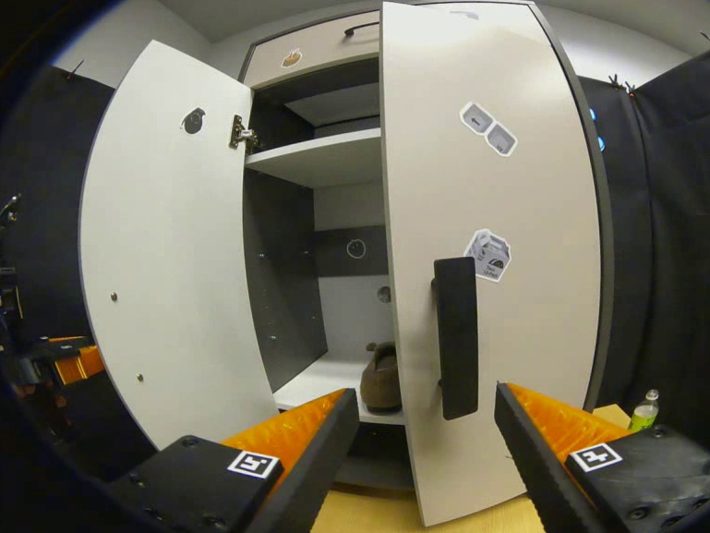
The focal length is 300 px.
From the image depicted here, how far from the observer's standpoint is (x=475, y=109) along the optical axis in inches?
10.35

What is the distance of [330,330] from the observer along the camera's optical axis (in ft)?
2.36

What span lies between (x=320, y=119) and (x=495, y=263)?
57.2 cm

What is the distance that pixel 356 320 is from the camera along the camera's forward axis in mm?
695

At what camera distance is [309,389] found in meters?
0.51

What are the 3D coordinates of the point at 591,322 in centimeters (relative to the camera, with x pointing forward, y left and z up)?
(26.2, -27.5, -8.1)

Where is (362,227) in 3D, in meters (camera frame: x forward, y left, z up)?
(0.672, -0.016, 0.100)

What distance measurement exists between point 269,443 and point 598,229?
1.234ft

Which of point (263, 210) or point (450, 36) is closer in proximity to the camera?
point (450, 36)

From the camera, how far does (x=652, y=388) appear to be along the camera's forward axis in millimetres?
612

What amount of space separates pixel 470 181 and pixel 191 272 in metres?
0.34

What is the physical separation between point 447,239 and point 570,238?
0.478 feet

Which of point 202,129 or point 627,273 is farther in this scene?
point 627,273

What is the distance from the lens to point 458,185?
271 mm

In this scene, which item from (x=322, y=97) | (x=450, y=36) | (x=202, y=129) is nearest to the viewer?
(x=450, y=36)

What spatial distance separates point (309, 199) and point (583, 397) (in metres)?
0.69

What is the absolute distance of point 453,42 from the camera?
25.7 cm

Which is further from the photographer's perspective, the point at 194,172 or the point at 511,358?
the point at 194,172

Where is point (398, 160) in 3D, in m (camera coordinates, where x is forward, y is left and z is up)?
(0.275, -0.040, 0.120)

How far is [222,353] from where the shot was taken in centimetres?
36.2

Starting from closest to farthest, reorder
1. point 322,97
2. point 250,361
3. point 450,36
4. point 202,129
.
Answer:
point 450,36, point 202,129, point 250,361, point 322,97

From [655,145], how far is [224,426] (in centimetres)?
155.2

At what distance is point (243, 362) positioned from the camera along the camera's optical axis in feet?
1.31
